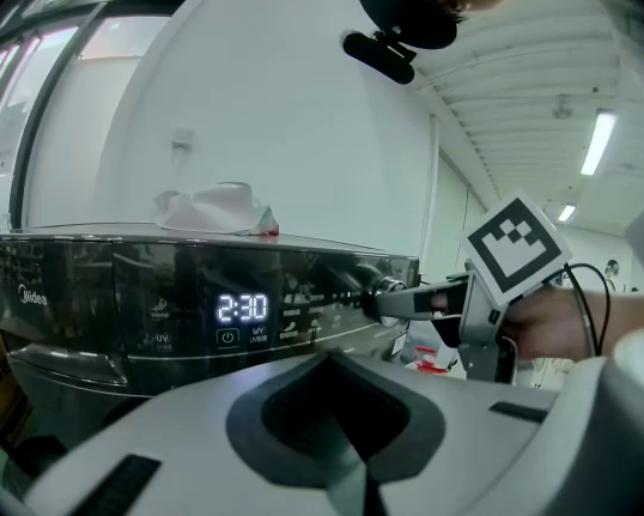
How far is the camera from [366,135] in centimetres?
136.5

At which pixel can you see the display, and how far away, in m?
(242, 309), 0.139 m

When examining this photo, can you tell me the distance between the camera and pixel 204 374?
0.407ft

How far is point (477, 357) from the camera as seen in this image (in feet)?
0.385

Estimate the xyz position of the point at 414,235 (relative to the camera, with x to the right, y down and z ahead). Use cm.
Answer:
(111.2, -27.8, 201.5)

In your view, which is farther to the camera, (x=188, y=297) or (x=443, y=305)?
(x=443, y=305)

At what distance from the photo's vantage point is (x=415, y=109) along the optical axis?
1703 millimetres

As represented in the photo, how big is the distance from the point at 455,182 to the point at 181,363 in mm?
3785

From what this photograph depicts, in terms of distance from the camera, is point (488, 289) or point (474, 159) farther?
point (474, 159)

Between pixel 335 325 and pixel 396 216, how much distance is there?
180.4 cm

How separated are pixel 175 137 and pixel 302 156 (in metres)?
0.758

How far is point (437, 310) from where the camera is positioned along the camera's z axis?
146mm

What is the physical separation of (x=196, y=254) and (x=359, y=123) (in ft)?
5.520

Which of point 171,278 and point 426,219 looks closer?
point 171,278

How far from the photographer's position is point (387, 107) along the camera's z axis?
144.1 centimetres

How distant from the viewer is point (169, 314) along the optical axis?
10.8cm

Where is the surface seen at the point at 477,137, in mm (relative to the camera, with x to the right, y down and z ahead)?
(2585, -2064, 2130)

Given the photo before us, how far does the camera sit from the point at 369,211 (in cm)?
151.8
